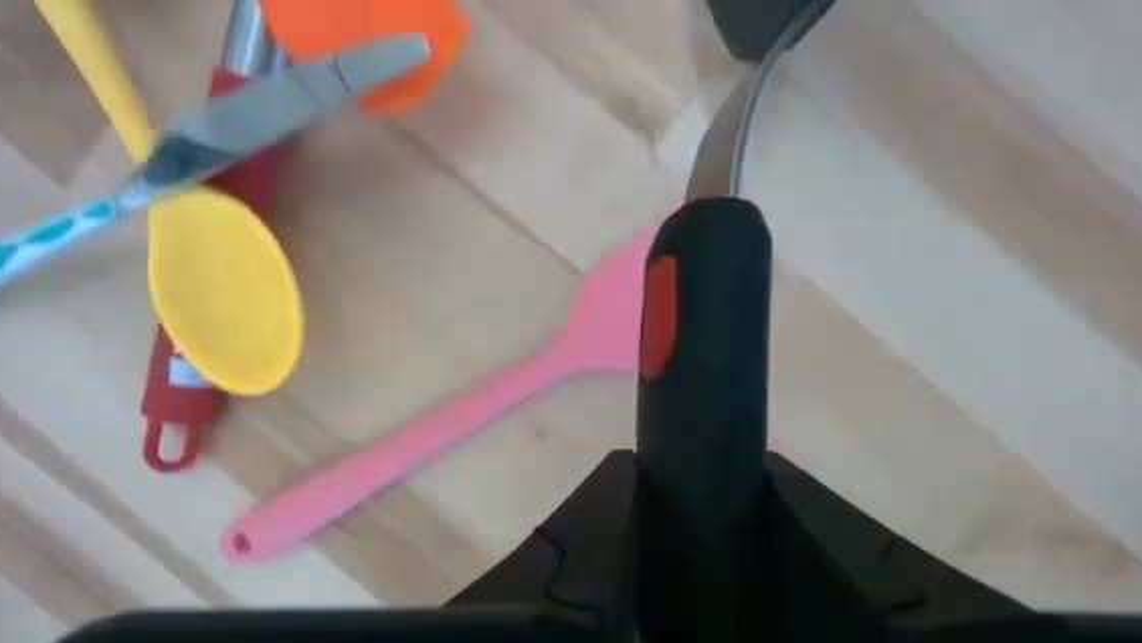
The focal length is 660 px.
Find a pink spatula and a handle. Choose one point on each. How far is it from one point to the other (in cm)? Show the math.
Pink spatula: at (595, 344), depth ≈ 20.9 cm
Handle: at (334, 492), depth ≈ 21.9 cm
Gap across the image ≈ 10.1 cm
Depth gap = 21.9 - 20.9 = 1.0 cm
Straight-line distance = √(gap across the image² + depth gap²) = √(10.1² + 1.0²) = 10.1 cm
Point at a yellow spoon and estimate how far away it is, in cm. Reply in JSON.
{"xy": [221, 282], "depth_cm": 18.8}
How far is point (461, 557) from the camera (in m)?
0.22
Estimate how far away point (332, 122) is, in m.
0.21
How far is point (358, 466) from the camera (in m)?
0.22
